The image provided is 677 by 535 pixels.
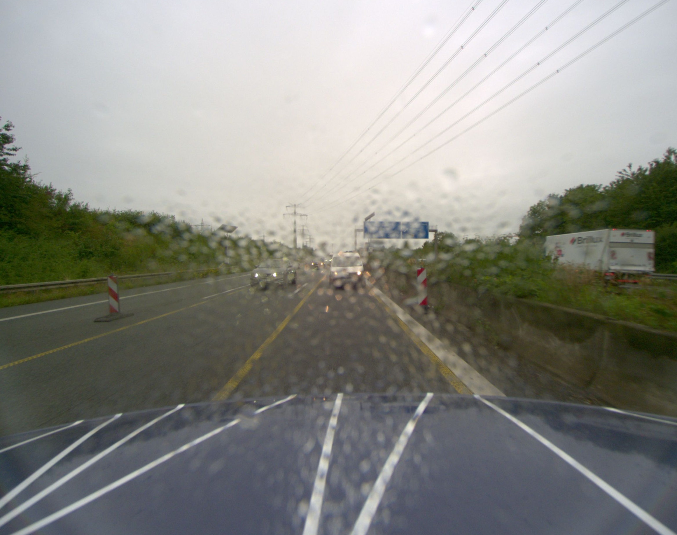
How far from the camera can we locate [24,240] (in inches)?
625

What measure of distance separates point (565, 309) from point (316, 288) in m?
11.6

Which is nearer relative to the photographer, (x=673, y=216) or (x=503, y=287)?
(x=503, y=287)

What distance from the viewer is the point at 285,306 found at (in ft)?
31.3

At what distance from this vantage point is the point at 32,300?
11.1m

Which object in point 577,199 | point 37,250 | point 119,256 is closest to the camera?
point 37,250

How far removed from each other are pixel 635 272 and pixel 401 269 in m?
11.7

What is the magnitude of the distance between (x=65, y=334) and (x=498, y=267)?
9992 mm

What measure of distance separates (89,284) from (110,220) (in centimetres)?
1744

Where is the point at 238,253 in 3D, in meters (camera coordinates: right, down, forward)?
(-19.08, -2.73, 50.74)

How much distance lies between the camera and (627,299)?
4033 mm

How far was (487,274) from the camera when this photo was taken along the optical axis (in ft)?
18.2

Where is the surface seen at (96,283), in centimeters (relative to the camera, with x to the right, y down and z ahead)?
(-1280, 81, 1425)

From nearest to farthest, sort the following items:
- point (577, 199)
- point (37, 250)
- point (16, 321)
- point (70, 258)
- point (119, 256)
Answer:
point (16, 321)
point (37, 250)
point (70, 258)
point (119, 256)
point (577, 199)

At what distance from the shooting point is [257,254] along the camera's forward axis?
61.6m

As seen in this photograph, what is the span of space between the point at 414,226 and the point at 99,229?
2292 inches

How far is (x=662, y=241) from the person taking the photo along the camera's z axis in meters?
12.6

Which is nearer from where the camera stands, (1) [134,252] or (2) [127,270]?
(2) [127,270]

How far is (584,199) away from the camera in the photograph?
31854 mm

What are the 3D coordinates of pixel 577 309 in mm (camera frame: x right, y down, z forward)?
(3419, 591, 3775)

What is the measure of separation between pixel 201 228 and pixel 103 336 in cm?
4528

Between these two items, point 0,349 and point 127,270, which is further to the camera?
point 127,270

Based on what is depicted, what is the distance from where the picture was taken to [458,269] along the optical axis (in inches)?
225
